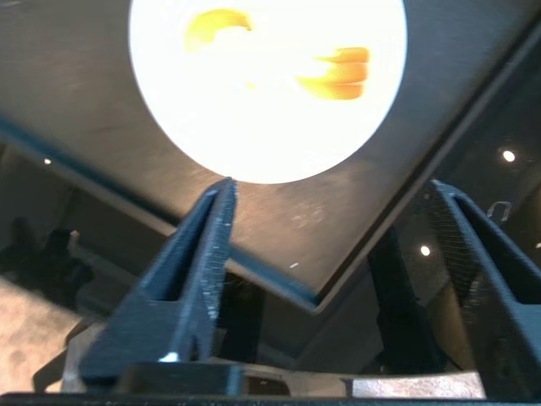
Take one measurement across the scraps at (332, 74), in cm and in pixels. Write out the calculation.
Physical span ≈ 2.2 cm
Edges: (332, 54), (332, 99)
Span in pixels = 99 − 54 = 45 px
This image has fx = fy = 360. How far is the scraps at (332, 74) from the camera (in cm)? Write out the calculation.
Depth = focal length × physical span ÷ span in pixels = 360 × 2.2 ÷ 45 = 17.6 cm
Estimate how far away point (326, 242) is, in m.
0.243
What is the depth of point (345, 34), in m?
0.178
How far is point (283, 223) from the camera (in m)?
0.239
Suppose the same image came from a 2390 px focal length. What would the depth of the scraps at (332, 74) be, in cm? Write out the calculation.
Depth = focal length × physical span ÷ span in pixels = 2390 × 2.2 ÷ 45 = 116.8 cm
